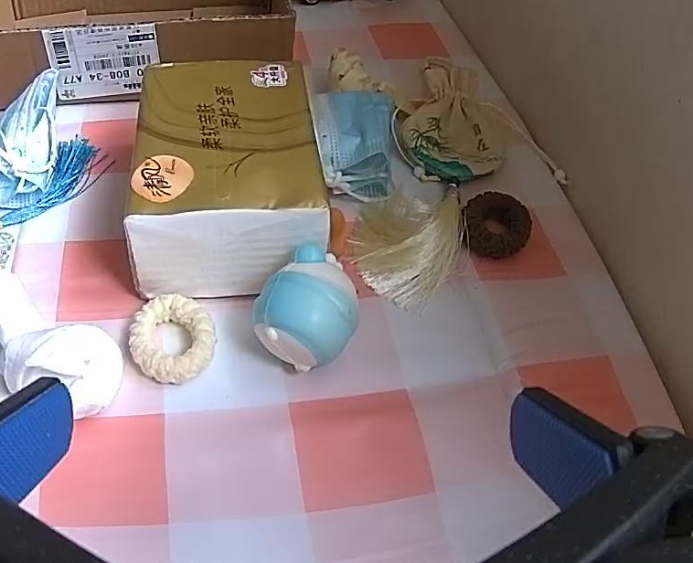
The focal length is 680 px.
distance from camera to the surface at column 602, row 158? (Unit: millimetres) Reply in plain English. 385mm from the camera.
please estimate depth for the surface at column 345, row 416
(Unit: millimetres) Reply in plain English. 305mm from the camera.
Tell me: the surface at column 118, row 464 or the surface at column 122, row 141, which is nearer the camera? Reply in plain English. The surface at column 118, row 464 is in front.
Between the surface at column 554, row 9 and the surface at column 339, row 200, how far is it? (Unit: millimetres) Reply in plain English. They're about 194mm apart.
